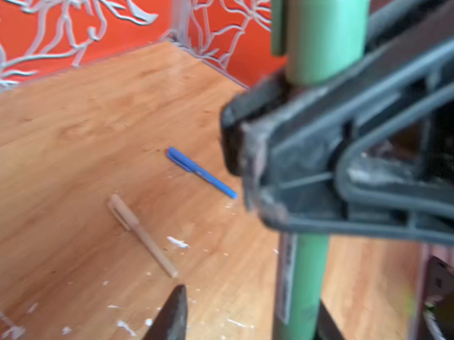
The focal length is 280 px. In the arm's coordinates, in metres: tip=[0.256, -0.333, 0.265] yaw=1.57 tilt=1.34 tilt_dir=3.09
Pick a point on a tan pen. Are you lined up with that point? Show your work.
Tan pen: at (122, 213)
Going straight down, the gripper lands at: (234, 299)
Gap right in the image ≈ -0.103 m
Gap up in the image ≈ 0.186 m
Image right, in the arm's axes = (cos(yaw), sin(yaw)) = (cos(1.57), sin(1.57)) = (0.001, 1.000)
Image up, in the arm's axes = (-sin(yaw), cos(yaw)) = (-1.000, 0.001)
Move = gap right × image right + gap up × image up = -0.103 × (0.001, 1.000) + 0.186 × (-1.000, 0.001) = (-0.186, -0.103) m
Goal = tip + move = (0.256, -0.333) + (-0.186, -0.103) = (0.070, -0.436) m
Length of the move = √((-0.186)² + (-0.103)²) = 0.213 m
Lined up (within 0.02 m)? 0.213 ≥ 0.02, so no
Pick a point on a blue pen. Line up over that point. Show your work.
Blue pen: at (177, 157)
Going straight down, the gripper lands at: (234, 299)
Gap right in the image ≈ -0.047 m
Gap up in the image ≈ 0.297 m
Image right, in the arm's axes = (cos(yaw), sin(yaw)) = (cos(1.57), sin(1.57)) = (0.001, 1.000)
Image up, in the arm's axes = (-sin(yaw), cos(yaw)) = (-1.000, 0.001)
Move = gap right × image right + gap up × image up = -0.047 × (0.001, 1.000) + 0.297 × (-1.000, 0.001) = (-0.297, -0.047) m
Goal = tip + move = (0.256, -0.333) + (-0.297, -0.047) = (-0.041, -0.380) m
Length of the move = √((-0.297)² + (-0.047)²) = 0.301 m
Lined up already (within 0.02 m)? 0.301 ≥ 0.02, so no
